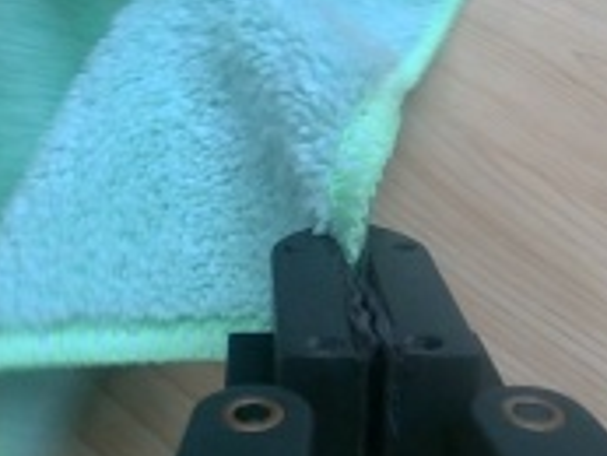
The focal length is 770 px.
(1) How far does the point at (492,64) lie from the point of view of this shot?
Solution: Around 22.6 centimetres.
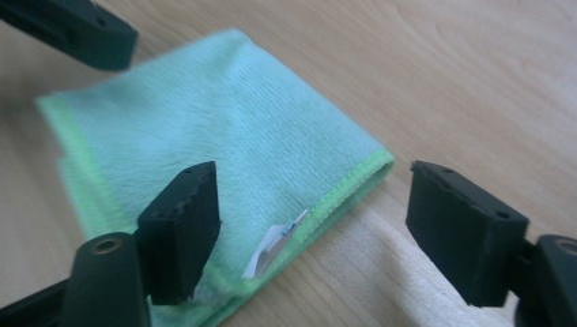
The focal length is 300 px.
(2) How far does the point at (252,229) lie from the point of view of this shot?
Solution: Around 11.0 centimetres.
